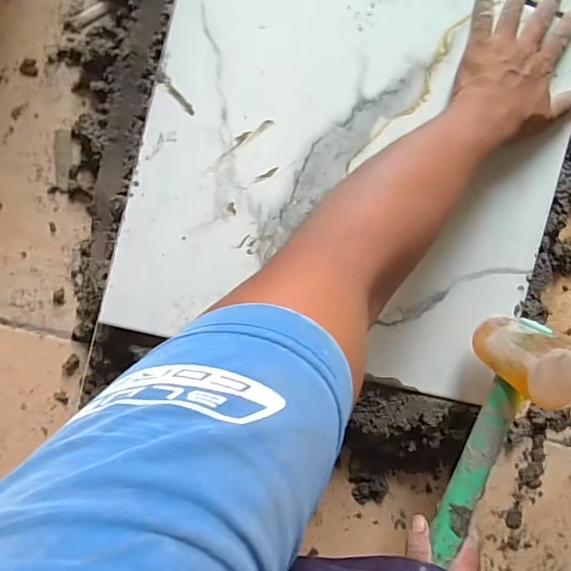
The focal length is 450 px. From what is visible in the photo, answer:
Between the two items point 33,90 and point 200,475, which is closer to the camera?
point 200,475

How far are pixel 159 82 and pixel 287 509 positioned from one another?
1.236 feet

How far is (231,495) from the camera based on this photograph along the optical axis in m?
0.14

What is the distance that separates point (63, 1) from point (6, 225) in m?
0.23

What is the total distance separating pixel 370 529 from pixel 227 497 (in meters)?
0.47

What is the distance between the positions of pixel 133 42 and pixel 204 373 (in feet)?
1.28

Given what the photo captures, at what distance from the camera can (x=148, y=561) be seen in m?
0.12

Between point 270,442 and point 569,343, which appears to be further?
point 569,343

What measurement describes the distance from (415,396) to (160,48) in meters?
0.41

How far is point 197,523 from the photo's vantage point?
0.13 meters

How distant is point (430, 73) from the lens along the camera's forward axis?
0.41 m

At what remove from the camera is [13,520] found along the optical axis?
123 millimetres

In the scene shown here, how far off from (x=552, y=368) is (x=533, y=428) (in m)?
0.23

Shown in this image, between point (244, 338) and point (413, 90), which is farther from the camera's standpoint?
point (413, 90)

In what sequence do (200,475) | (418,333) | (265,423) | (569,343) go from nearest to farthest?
(200,475), (265,423), (418,333), (569,343)

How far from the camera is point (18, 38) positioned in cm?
46.2

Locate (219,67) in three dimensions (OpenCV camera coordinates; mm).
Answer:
(-59, -197, 407)

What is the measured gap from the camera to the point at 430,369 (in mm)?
452

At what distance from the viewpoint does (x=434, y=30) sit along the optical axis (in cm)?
40.9

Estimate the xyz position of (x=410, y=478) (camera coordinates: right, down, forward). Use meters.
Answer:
(0.147, 0.223, 0.530)

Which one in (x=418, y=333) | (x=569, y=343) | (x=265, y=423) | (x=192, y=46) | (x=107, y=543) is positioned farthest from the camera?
(x=569, y=343)

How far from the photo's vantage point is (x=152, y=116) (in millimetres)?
414

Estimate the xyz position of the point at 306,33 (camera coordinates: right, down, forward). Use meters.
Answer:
(0.020, -0.234, 0.407)
